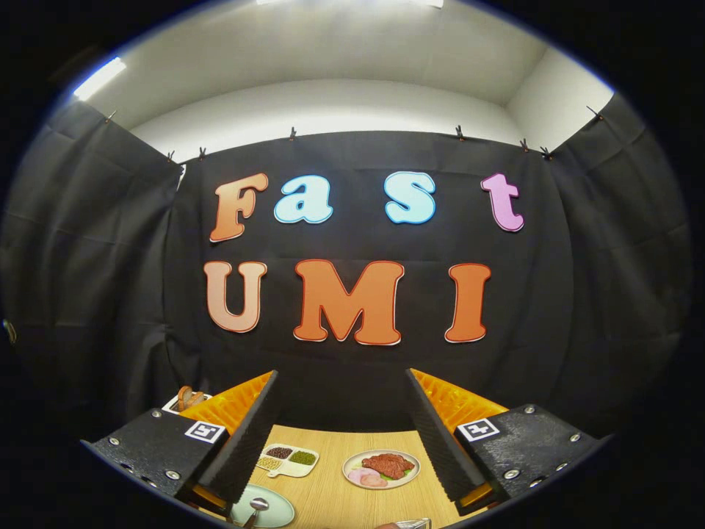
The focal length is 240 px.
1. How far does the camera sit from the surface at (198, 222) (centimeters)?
86.2
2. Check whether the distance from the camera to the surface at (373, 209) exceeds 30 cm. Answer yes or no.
yes
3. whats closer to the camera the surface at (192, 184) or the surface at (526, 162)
surface at (526, 162)
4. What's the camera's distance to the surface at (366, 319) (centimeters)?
72.6
